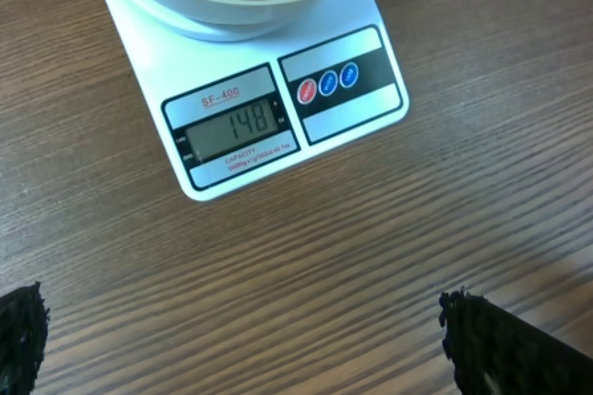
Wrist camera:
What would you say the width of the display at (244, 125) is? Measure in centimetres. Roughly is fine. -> It's about 2 centimetres across.
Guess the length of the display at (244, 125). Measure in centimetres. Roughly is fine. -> I make the display at (244, 125) about 5 centimetres.
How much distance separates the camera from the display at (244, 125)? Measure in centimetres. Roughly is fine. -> Roughly 25 centimetres from the viewpoint.
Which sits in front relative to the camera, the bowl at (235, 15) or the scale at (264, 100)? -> The bowl is closer to the camera.
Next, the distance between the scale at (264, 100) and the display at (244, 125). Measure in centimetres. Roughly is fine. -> approx 2 centimetres
